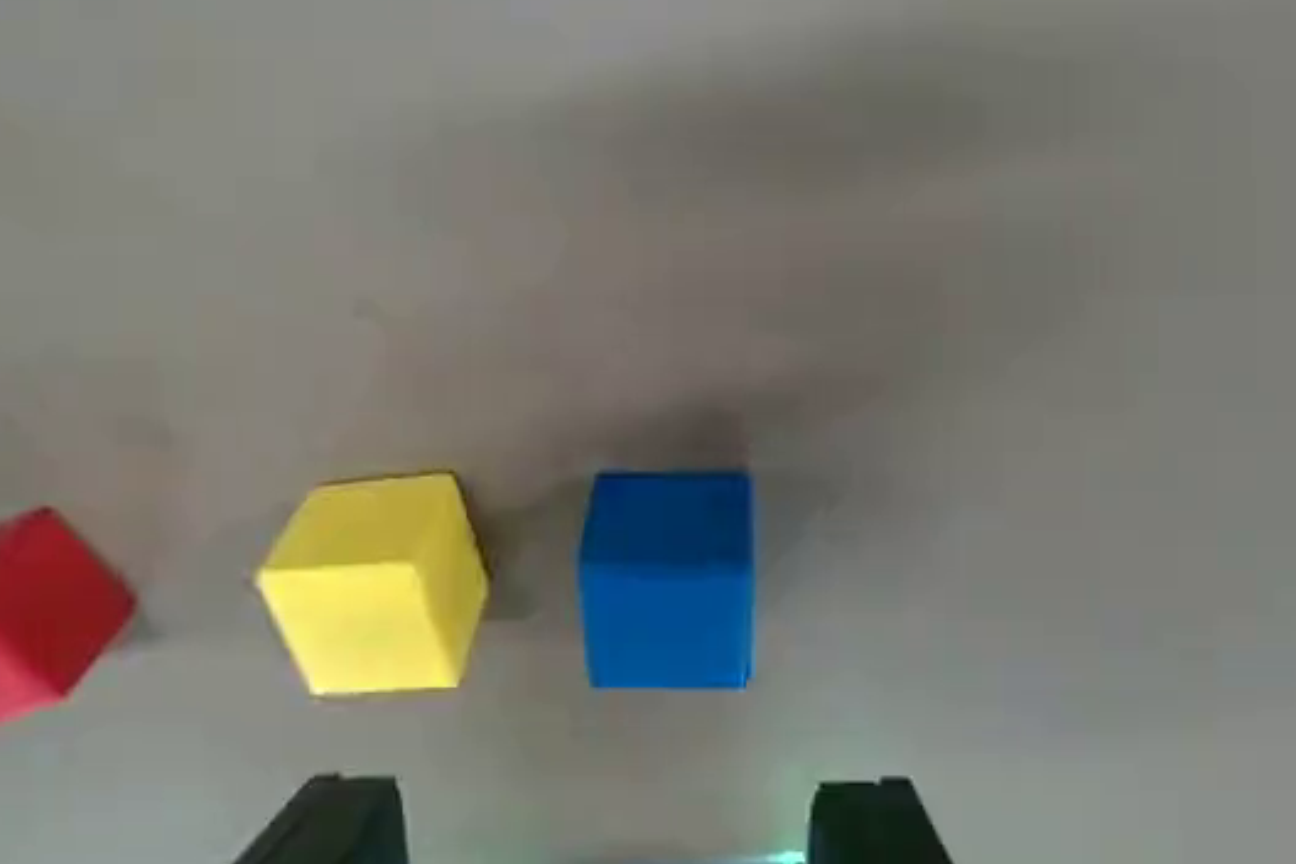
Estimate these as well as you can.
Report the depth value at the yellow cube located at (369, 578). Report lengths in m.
0.264
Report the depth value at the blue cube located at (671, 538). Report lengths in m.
0.267
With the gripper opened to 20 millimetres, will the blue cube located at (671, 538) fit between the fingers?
No
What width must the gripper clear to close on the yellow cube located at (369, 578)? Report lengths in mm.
71
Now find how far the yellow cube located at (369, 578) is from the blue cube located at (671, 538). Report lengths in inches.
3.3
